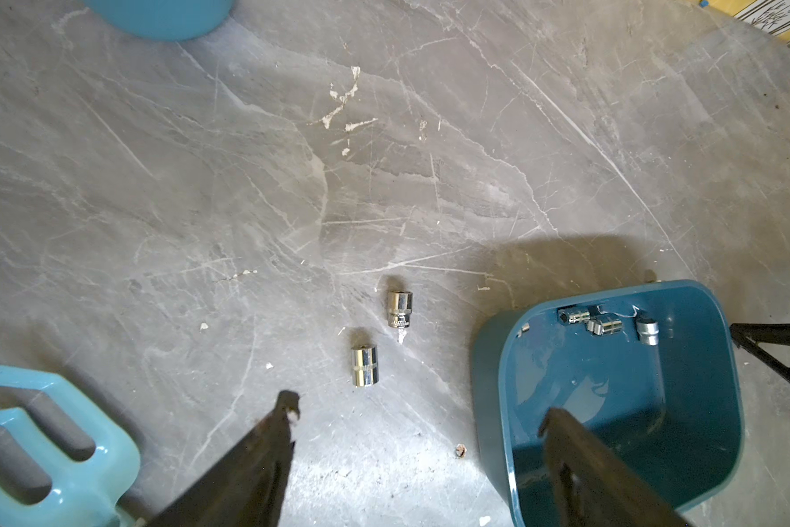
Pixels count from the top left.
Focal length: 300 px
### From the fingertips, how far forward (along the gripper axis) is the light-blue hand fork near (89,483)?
0.035m forward.

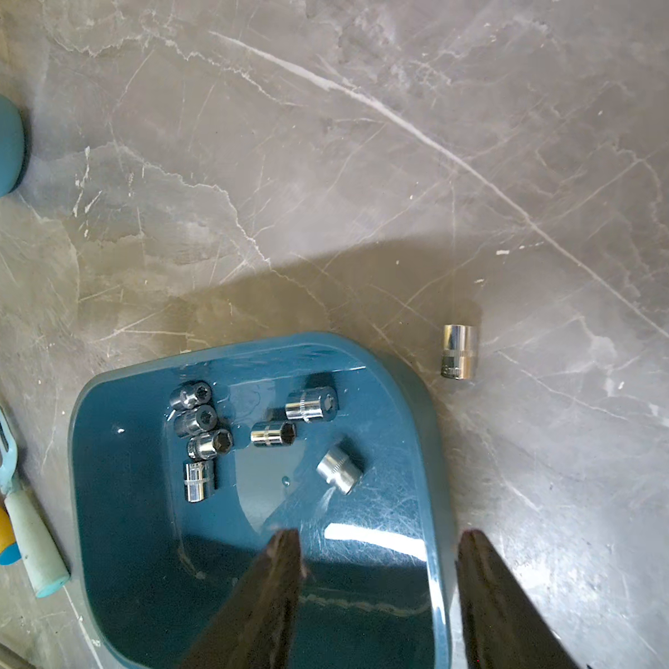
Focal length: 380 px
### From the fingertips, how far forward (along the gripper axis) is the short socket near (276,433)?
0.127m forward.

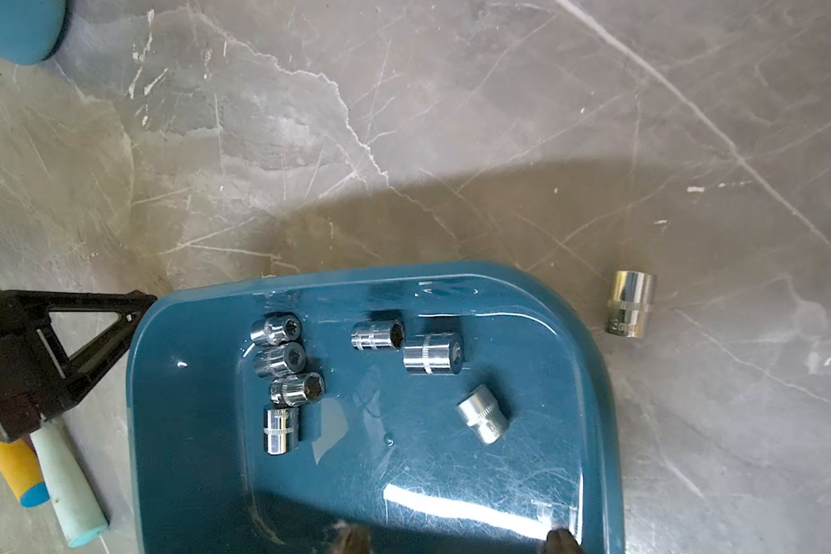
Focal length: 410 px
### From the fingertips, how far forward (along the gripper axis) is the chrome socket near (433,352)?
0.109m forward.

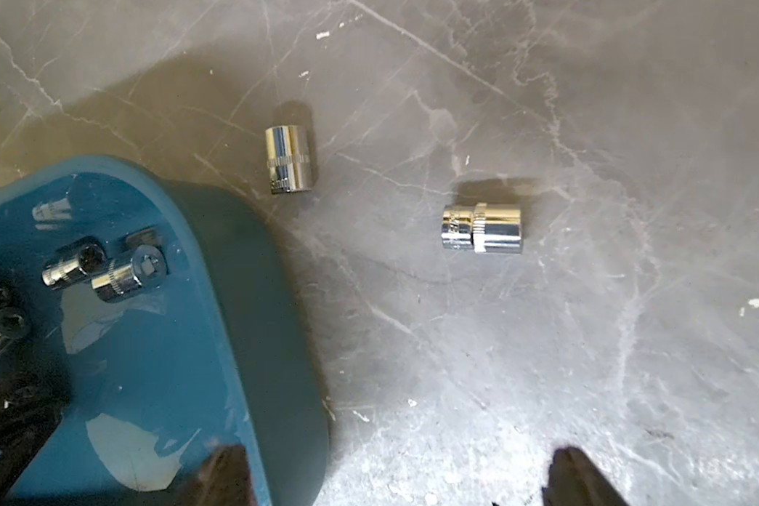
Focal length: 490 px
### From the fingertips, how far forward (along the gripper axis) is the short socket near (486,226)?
0.091m forward.

